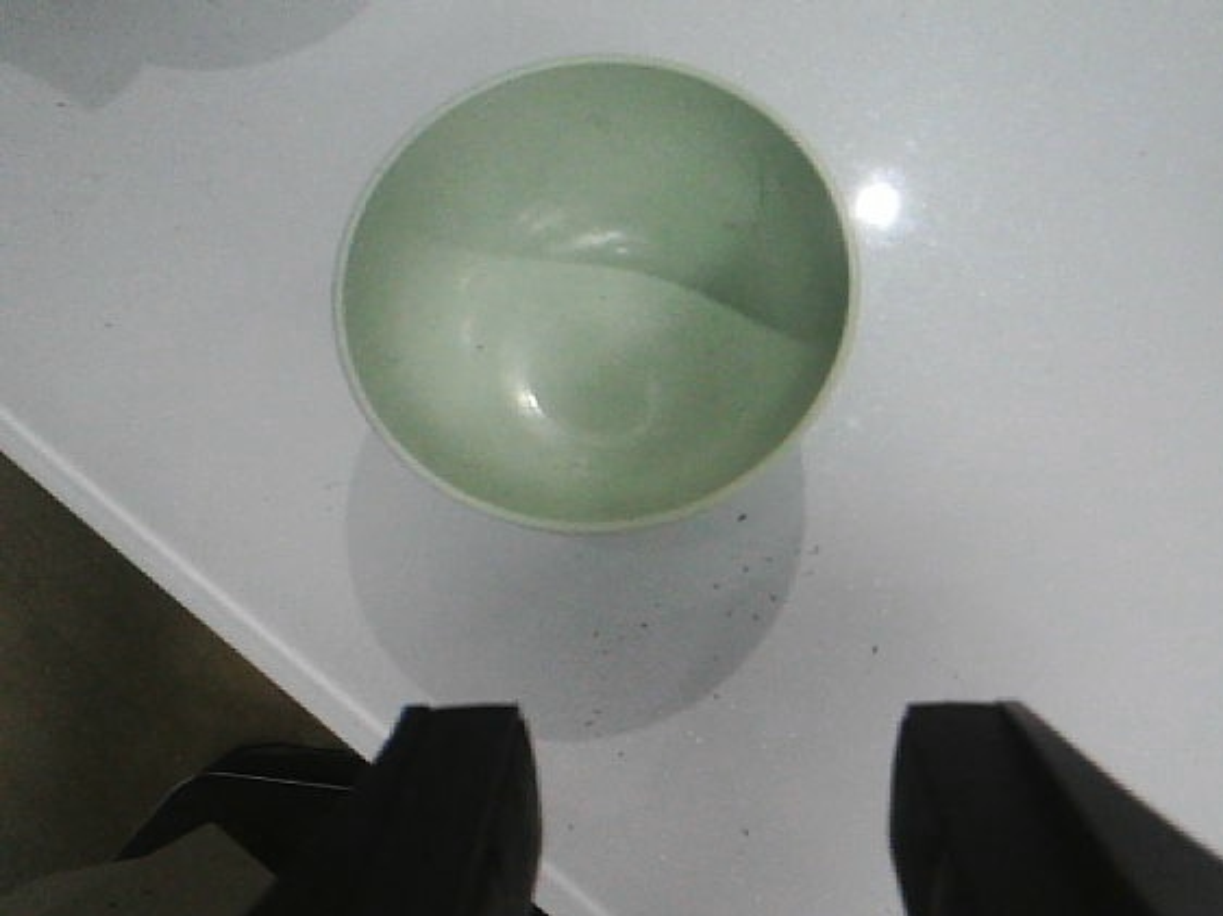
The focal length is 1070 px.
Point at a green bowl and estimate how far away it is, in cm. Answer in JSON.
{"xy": [593, 294], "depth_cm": 32.5}
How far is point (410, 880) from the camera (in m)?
0.085
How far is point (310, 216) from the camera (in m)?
0.358
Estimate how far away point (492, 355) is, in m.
0.314
